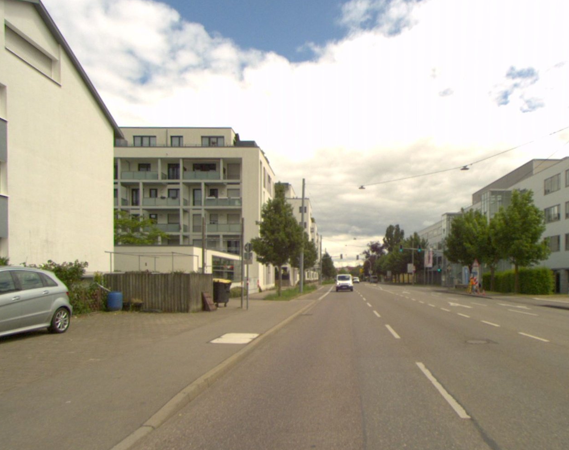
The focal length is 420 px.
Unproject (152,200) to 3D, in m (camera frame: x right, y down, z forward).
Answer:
(-13.71, -2.35, 48.43)

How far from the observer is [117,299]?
15934 millimetres

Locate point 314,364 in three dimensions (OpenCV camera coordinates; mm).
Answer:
(600, 2673, 7687)

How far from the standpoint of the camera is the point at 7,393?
5867mm

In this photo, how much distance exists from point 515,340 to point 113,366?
339 inches

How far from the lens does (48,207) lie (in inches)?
741

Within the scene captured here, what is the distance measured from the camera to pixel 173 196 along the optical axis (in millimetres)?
48106

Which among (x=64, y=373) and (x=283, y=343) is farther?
(x=283, y=343)

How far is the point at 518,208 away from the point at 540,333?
84.3ft

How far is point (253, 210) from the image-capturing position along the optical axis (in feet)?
153

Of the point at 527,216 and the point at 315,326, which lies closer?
the point at 315,326

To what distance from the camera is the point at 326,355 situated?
860cm

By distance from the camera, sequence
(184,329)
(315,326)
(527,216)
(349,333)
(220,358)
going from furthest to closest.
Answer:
(527,216) → (315,326) → (184,329) → (349,333) → (220,358)

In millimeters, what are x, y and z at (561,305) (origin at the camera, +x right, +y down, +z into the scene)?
(14283, 4027, 19243)

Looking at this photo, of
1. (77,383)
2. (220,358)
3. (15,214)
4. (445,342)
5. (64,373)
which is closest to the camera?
(77,383)

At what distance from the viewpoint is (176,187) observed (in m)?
50.3

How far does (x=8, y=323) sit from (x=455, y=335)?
33.1ft

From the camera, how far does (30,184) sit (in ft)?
59.0

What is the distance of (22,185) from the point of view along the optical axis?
17523mm

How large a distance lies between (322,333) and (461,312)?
7351 mm

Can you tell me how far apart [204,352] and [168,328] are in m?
4.17

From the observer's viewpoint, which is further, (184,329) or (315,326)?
(315,326)

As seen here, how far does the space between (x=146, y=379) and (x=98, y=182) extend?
17954mm
